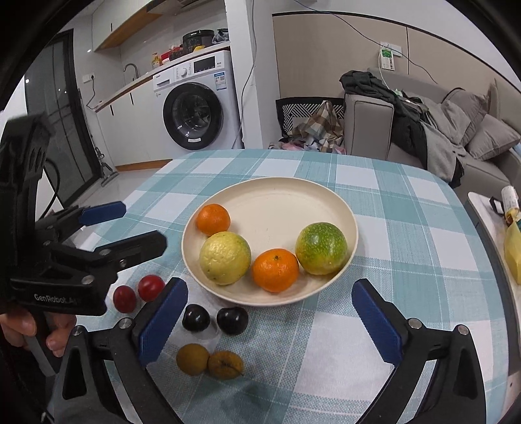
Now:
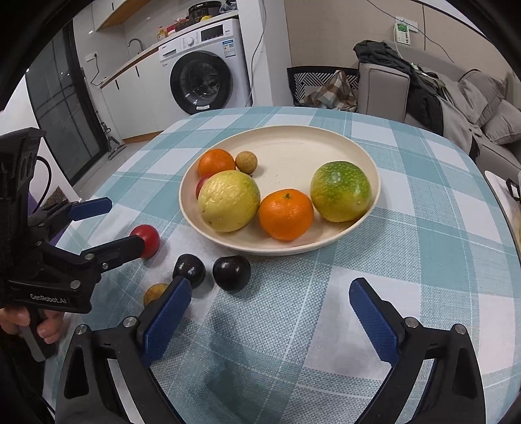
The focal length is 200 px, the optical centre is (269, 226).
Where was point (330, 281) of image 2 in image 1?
[313, 324]
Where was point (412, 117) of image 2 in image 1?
[396, 146]
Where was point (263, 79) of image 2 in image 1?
[253, 113]
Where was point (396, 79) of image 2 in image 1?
[380, 109]
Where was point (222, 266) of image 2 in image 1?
[224, 315]
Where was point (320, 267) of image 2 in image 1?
[305, 313]
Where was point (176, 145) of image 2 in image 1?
[172, 189]
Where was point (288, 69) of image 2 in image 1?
[277, 101]
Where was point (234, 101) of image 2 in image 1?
[225, 134]
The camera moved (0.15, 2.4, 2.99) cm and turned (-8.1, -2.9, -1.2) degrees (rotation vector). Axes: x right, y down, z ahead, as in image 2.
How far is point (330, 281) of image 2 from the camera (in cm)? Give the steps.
Match in image 1: (313, 324)
Lens distortion: too large to triangulate
Depth by eye ≈ 13.5 cm
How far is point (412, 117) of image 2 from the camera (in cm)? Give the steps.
Match in image 1: (396, 146)
Lens distortion: too large to triangulate
Depth by eye ≈ 60.7 cm
